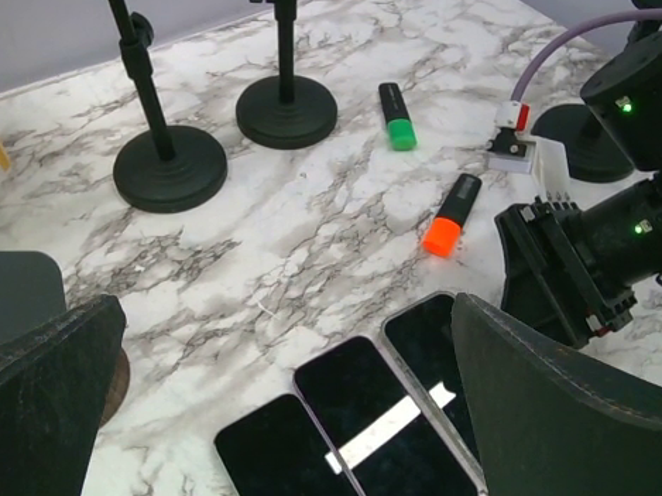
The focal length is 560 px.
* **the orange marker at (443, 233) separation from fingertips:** 37.5 centimeters
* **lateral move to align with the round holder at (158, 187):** 13.9 centimeters to the left
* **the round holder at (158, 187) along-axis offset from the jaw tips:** 29.3 centimeters
